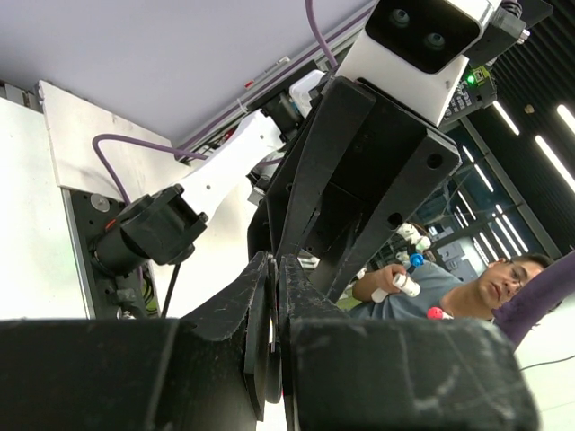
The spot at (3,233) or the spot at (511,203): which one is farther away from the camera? spot at (511,203)
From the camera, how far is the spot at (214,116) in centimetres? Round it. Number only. 75
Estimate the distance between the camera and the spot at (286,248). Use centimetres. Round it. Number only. 17
